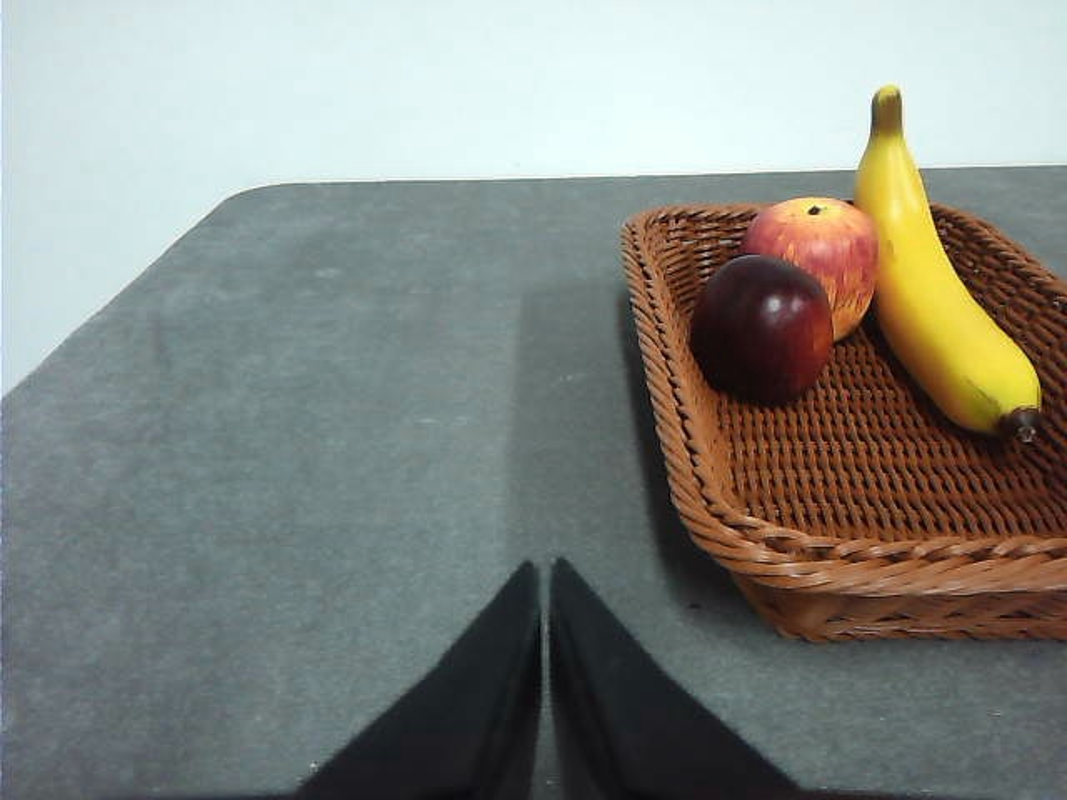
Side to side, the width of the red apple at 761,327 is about 6.3 cm.
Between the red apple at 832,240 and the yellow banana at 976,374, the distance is 9.2 cm.
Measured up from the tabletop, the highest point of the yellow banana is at 11.6 cm.
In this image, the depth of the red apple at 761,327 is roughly 32.4 cm.
